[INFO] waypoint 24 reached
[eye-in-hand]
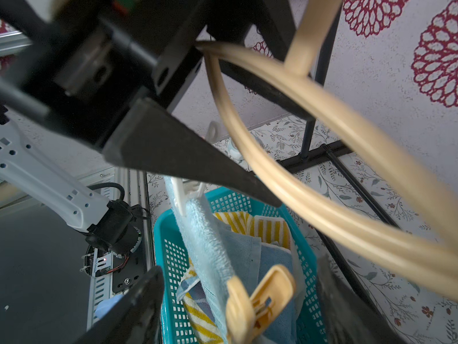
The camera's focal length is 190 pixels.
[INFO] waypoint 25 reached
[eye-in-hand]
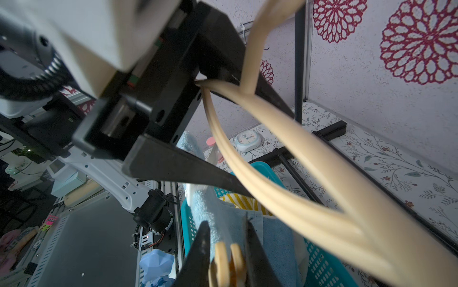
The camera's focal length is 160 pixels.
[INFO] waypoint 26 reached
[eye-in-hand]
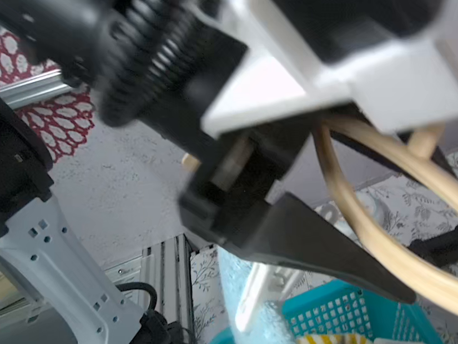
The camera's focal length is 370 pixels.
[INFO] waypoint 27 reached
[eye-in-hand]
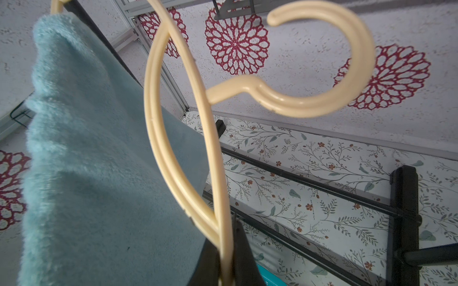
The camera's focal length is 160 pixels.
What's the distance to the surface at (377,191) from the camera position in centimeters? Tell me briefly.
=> I'd say 40.3 cm.
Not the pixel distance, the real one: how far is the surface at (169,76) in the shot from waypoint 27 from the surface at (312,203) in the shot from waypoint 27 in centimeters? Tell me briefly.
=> I'd say 72.9 cm.
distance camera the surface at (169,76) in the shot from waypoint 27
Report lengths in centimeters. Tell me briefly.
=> That's 73.9 cm.
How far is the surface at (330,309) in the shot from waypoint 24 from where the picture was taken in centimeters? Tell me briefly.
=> It's roughly 8.0 cm from the lens.
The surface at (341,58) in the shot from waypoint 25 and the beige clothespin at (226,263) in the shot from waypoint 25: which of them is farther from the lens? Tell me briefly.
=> The surface at (341,58) in the shot from waypoint 25 is the farther one.
